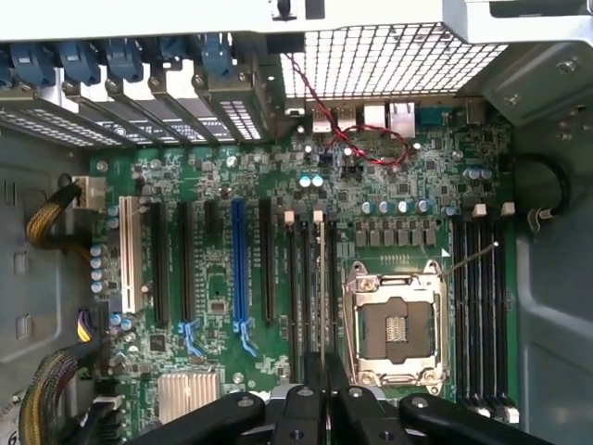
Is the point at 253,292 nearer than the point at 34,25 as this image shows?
No

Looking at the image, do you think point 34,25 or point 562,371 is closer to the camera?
point 34,25

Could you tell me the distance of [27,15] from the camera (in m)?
0.13

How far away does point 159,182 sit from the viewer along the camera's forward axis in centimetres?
28.0

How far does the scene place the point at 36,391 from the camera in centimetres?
19.9

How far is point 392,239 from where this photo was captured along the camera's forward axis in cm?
27.0

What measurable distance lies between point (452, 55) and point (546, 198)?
12.9 cm

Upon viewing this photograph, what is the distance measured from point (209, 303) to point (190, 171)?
0.10 m

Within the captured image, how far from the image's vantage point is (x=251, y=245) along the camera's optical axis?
27.8cm

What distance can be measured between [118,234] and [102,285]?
40 millimetres

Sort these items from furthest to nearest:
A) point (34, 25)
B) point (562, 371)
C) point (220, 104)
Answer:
point (562, 371) > point (220, 104) > point (34, 25)

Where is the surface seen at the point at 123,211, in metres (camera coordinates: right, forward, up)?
(-0.126, 0.265, 0.011)

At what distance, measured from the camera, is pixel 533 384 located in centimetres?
26.0

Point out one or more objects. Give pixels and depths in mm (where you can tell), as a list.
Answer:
- CPU socket (395, 325): 274 mm
- ram (321, 351)

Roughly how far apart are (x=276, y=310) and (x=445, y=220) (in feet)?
0.47

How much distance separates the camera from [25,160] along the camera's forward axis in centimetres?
22.6

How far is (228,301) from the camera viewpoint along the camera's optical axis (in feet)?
0.92

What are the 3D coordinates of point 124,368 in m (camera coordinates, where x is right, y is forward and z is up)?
(-0.132, 0.279, -0.110)
